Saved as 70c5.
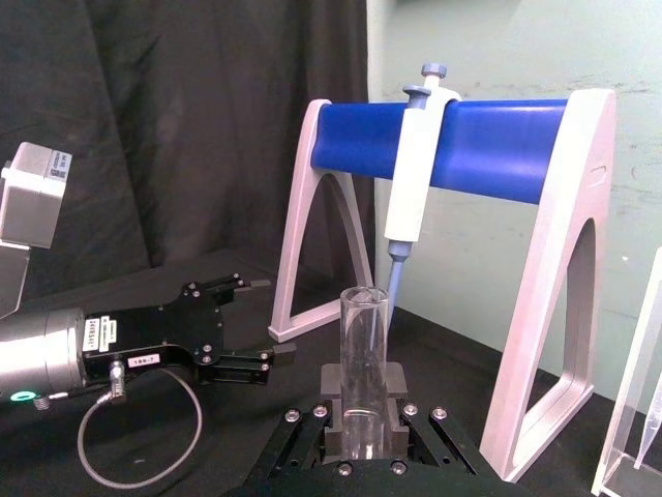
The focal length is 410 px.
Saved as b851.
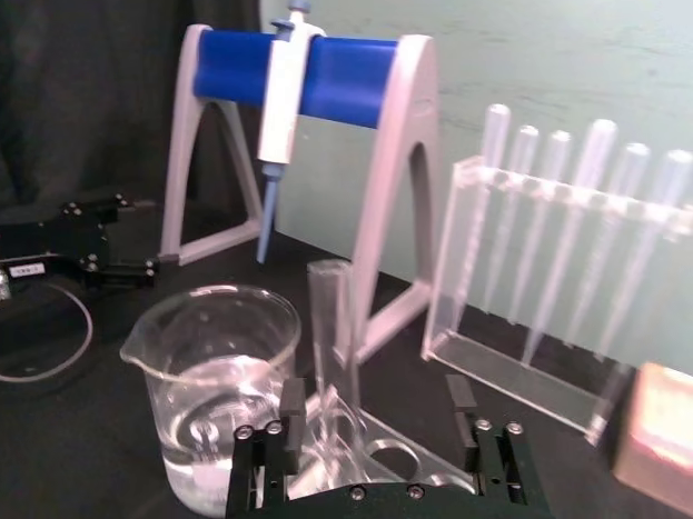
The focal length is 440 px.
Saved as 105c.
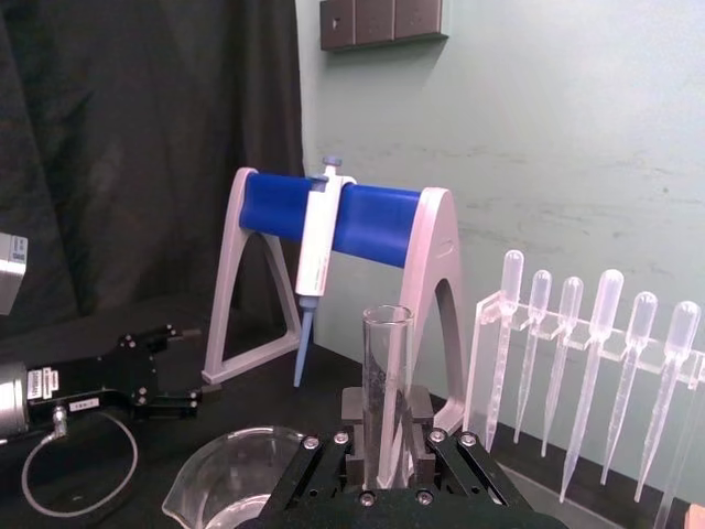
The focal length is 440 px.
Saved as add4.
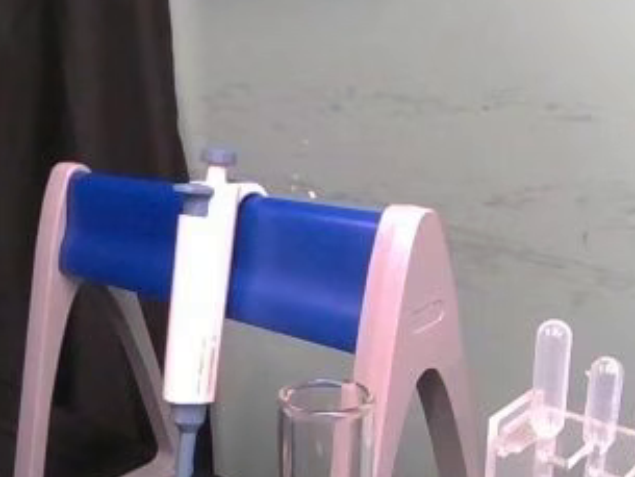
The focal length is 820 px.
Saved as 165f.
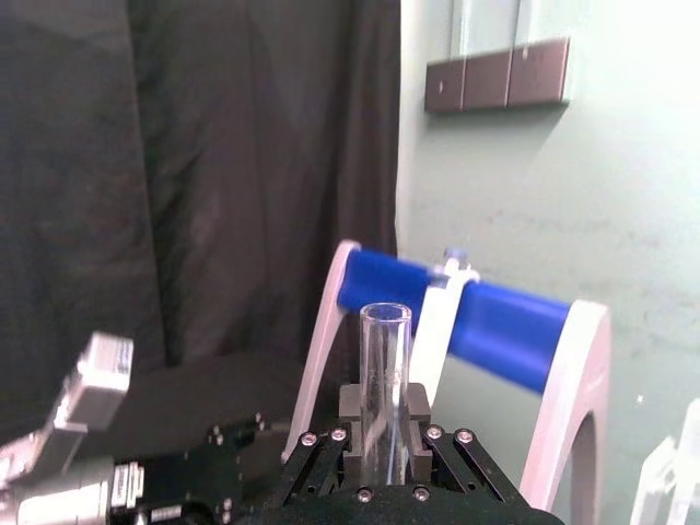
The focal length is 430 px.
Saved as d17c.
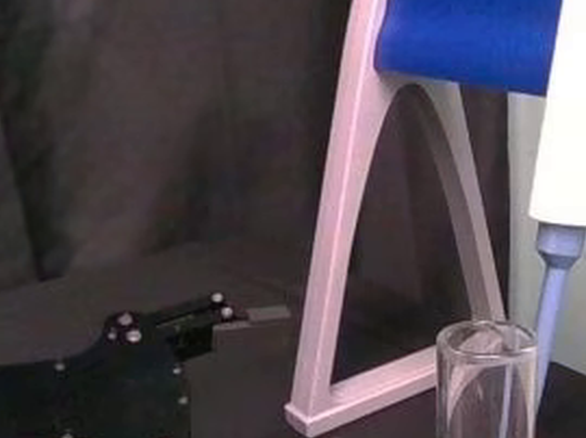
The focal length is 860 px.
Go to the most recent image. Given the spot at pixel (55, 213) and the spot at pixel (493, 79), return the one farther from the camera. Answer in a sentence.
As for the spot at pixel (55, 213) and the spot at pixel (493, 79), the farther away is the spot at pixel (55, 213).
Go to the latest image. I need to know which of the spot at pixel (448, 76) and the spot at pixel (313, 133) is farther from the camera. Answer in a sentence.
Out of the spot at pixel (448, 76) and the spot at pixel (313, 133), the one further from the camera is the spot at pixel (313, 133).
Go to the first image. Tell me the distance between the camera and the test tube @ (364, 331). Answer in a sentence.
The scene depth at the test tube @ (364, 331) is 14.0 cm.
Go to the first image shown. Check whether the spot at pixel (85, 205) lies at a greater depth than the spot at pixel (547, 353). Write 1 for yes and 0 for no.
0
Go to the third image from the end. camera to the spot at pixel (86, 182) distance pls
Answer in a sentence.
The spot at pixel (86, 182) lies at roughly 53.8 cm from the camera.
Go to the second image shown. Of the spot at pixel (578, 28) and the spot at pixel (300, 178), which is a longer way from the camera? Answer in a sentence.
When the spot at pixel (578, 28) and the spot at pixel (300, 178) are compared by camera distance, the farther is the spot at pixel (300, 178).
